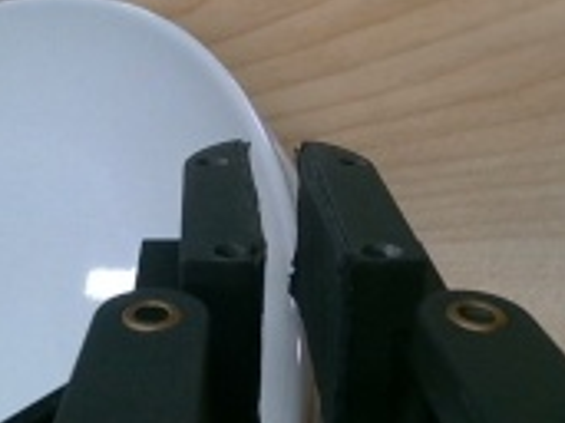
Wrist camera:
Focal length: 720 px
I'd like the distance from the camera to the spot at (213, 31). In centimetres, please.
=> The camera is 19.6 centimetres from the spot at (213, 31).
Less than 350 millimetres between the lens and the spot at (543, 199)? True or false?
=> true
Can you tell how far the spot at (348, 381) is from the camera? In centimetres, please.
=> About 7.8 centimetres from the camera.
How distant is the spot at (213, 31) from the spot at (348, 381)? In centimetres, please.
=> Estimated: 13.9 centimetres.
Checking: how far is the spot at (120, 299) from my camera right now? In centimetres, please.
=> The camera is 7.0 centimetres from the spot at (120, 299).
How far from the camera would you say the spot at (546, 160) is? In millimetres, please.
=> Roughly 146 millimetres.
